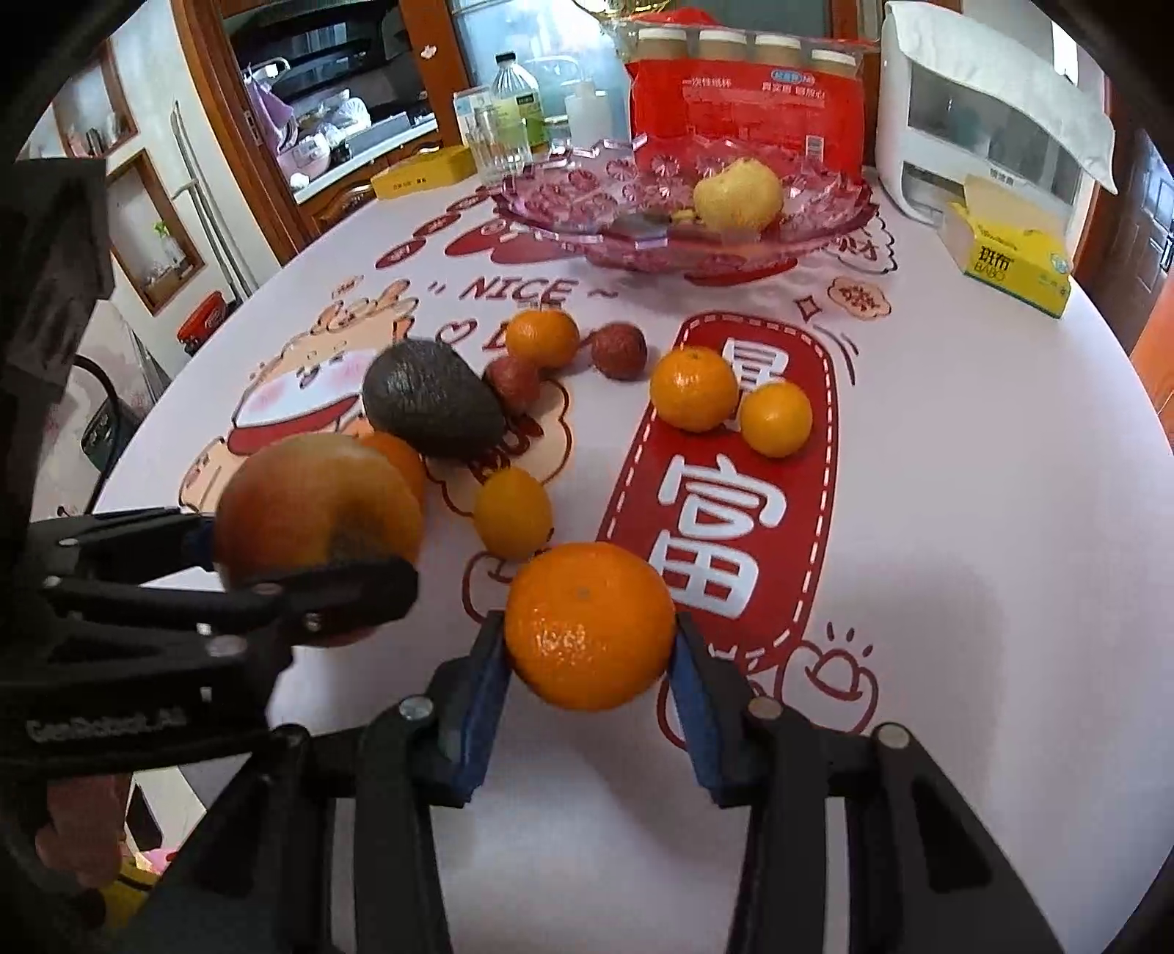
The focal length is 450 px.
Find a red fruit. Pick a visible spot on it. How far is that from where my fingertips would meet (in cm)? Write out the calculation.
Where the fingertips would meet: at (592, 628), depth ≈ 12.9 cm
Red fruit: at (617, 346), depth ≈ 21.3 cm
Forward = object depth - fingertip depth = 21.3 - 12.9 = 8.4 cm
Right of the fingertips ≈ 1.3 cm
Down from the fingertips ≈ -11.6 cm
Total distance = √(forward² + right² + down²) = √(8.4² + 1.3² + (-11.6)²) = 14.4 cm
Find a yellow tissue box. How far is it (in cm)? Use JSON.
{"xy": [430, 170], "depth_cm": 51.5}
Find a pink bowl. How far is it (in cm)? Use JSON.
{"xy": [609, 197], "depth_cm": 32.9}
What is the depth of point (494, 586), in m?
0.18
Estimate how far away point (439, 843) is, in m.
0.13
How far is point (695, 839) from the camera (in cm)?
11.8
